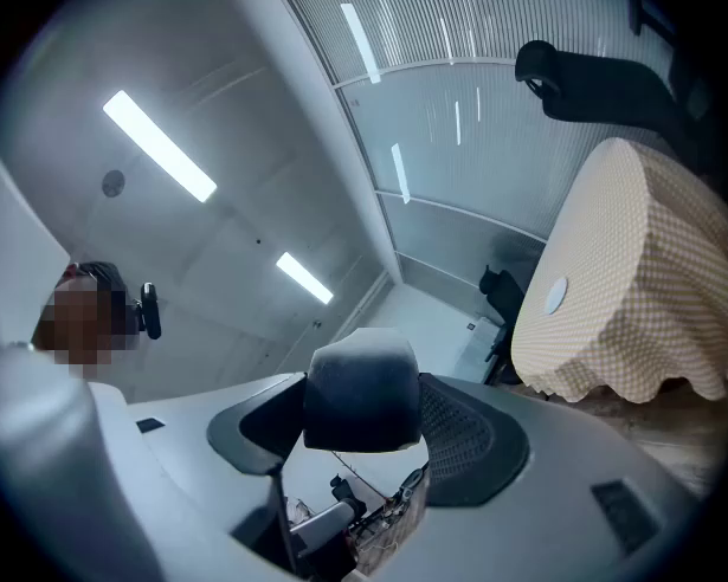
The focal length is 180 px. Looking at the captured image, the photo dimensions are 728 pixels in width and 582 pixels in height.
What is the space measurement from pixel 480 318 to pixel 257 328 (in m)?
3.86

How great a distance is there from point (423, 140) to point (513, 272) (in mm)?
1456

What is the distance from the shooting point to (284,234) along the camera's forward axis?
8.327ft

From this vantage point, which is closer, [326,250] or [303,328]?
[326,250]

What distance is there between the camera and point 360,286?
13.152 feet

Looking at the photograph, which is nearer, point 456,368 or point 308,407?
point 308,407

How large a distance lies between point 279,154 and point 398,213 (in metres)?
1.76

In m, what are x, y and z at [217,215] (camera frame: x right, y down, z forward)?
(-1.820, -0.931, 1.743)

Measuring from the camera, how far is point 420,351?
3102mm

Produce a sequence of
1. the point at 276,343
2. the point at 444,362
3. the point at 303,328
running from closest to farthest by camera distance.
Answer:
the point at 444,362
the point at 276,343
the point at 303,328

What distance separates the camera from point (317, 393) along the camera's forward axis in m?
0.09

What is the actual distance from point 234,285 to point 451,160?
9.740 ft

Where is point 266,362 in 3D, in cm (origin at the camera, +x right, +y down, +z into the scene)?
(-202.4, 151.0, 333.5)

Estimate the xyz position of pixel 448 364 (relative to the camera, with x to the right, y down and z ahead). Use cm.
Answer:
(145.7, 128.4, 282.9)

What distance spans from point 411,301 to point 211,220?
139.49 inches

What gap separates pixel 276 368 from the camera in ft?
11.78

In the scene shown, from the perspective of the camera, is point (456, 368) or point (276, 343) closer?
point (456, 368)

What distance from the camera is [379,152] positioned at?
4.350 ft

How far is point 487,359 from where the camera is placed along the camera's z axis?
4.635 ft

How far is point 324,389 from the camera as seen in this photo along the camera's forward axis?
8.7 cm

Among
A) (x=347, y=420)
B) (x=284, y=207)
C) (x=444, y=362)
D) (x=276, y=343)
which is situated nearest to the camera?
(x=347, y=420)

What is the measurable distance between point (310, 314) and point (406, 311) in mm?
1977

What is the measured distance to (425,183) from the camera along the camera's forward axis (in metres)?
1.35
